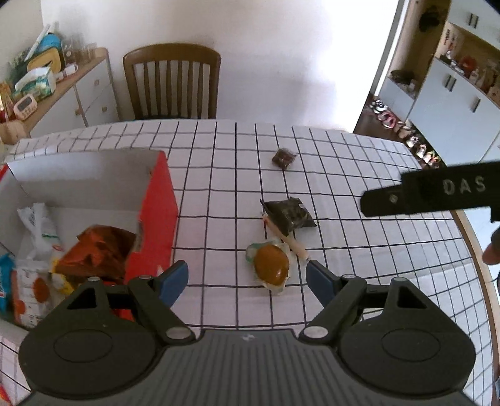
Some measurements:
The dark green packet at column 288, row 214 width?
Approx. 4.7 cm.
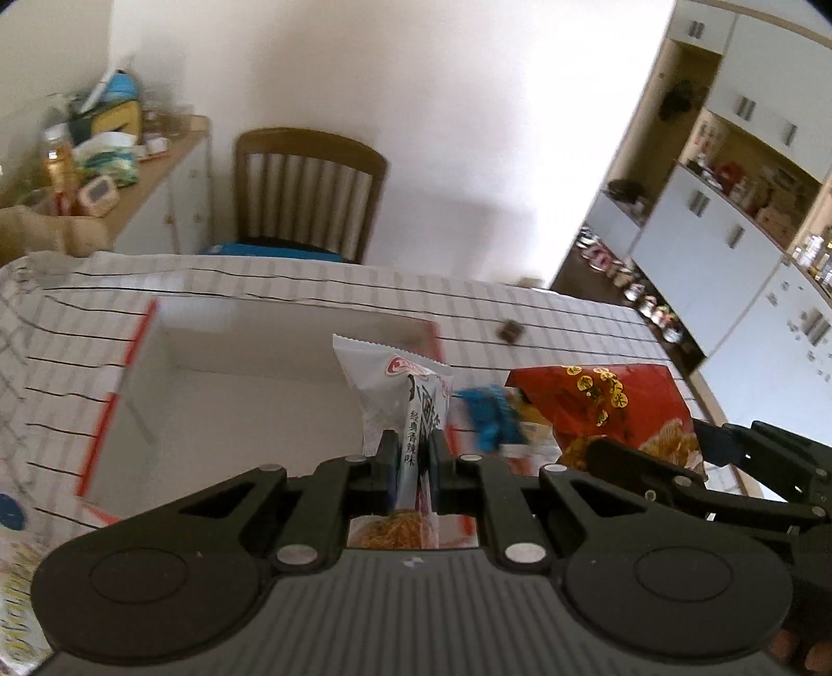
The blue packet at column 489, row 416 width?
Approx. 4.8 cm.
